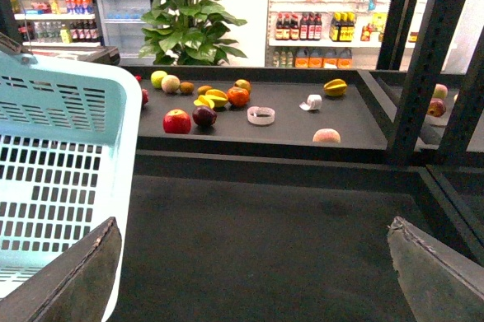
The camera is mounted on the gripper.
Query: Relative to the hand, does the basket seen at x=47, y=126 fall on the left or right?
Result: left
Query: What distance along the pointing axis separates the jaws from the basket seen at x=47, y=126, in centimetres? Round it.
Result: 33
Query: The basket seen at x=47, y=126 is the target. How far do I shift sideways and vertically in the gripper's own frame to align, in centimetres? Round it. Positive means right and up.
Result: (-25, -13)
